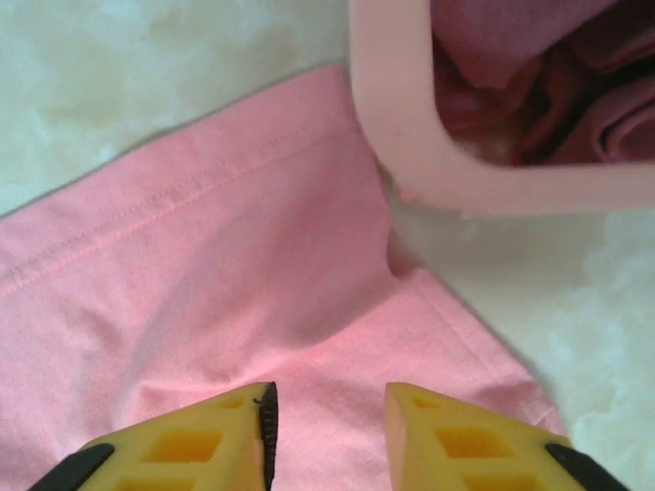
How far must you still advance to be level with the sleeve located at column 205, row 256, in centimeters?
roughly 5.5 cm
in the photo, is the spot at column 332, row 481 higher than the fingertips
no
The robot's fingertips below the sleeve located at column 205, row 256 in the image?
yes
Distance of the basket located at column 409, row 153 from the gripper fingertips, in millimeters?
roughly 63 mm
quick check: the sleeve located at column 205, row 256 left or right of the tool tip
left
